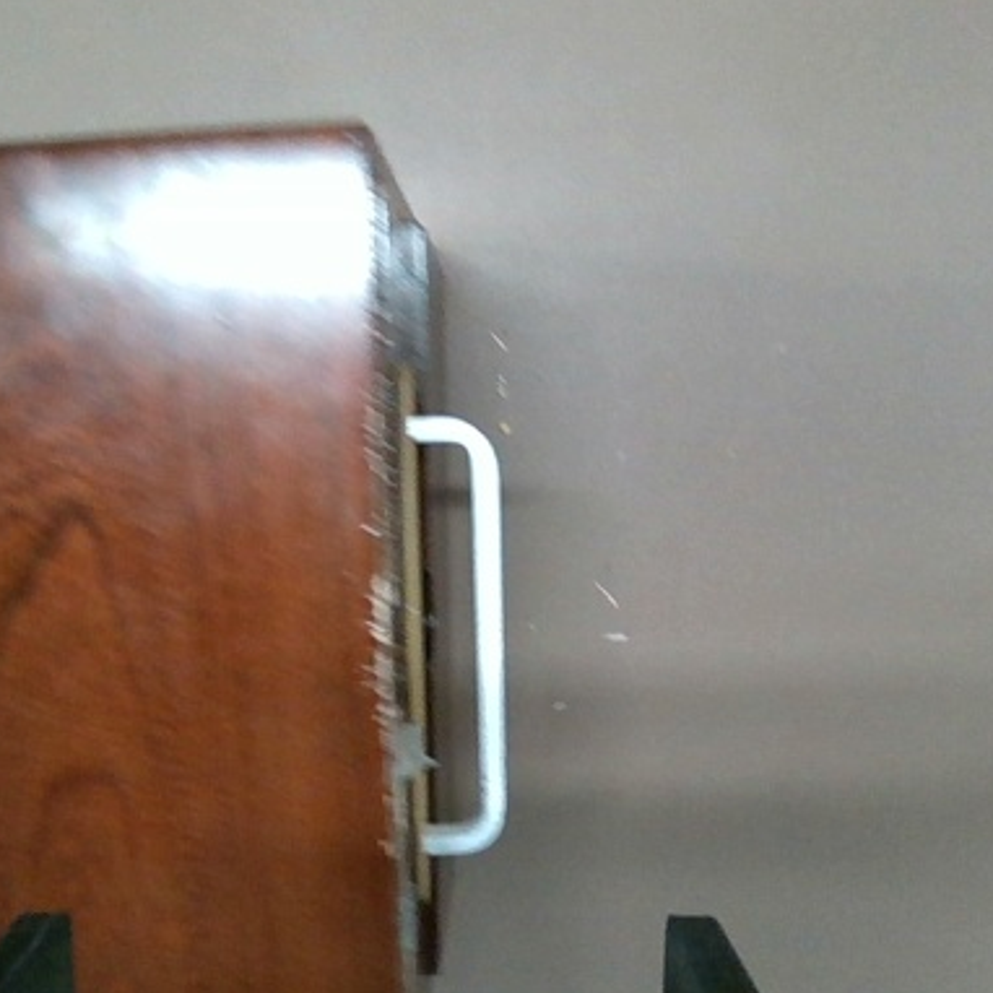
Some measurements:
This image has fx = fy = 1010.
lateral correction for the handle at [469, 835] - right
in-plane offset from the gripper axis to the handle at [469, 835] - 23 millimeters right / 63 millimeters down
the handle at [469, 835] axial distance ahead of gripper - 216 millimeters
